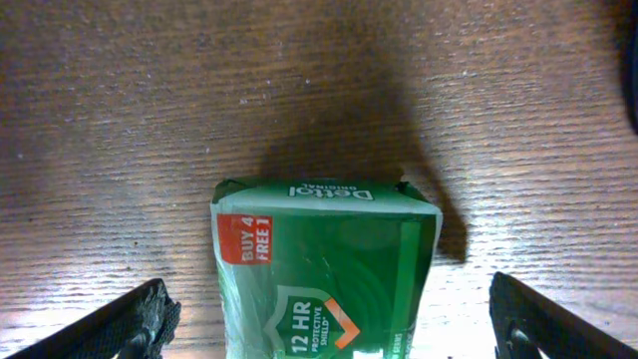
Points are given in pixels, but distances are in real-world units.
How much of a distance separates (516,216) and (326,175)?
0.063 metres

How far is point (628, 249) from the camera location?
10.6cm

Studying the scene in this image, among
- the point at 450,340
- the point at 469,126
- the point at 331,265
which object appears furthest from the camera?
the point at 450,340

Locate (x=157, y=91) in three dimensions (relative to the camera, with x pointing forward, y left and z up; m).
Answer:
(0.092, 0.046, 0.025)

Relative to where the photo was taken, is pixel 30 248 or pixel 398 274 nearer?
pixel 398 274

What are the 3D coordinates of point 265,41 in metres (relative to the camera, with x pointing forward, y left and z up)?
(0.089, 0.014, 0.038)

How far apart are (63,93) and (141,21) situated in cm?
3.2

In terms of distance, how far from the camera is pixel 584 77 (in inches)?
3.58

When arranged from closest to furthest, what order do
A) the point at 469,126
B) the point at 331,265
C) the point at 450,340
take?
the point at 331,265
the point at 469,126
the point at 450,340

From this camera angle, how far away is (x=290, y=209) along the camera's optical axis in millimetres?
73

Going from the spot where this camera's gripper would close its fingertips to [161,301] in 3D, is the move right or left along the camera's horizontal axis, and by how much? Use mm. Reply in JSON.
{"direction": "left", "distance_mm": 42}

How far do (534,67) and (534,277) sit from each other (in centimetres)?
6.9

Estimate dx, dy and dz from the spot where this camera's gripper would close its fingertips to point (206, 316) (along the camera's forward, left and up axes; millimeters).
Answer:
(20, 39, -14)

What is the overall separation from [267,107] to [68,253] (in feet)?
0.276

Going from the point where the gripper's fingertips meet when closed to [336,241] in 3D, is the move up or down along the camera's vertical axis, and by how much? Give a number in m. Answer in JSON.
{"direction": "up", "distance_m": 0.020}

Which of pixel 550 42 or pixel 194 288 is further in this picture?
pixel 194 288

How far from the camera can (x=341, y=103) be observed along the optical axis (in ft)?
0.305

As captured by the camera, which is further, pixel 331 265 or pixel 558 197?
pixel 558 197

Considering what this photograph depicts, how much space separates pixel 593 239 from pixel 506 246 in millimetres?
28

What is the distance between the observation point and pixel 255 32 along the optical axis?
0.288 ft

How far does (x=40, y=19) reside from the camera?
0.087m

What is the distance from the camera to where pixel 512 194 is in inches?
3.98

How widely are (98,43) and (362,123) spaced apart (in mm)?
77

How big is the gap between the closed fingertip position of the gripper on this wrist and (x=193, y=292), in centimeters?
4.6

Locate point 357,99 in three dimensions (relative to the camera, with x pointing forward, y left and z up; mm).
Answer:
(93, -12, 23)

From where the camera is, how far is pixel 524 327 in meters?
0.072

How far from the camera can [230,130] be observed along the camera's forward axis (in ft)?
0.313
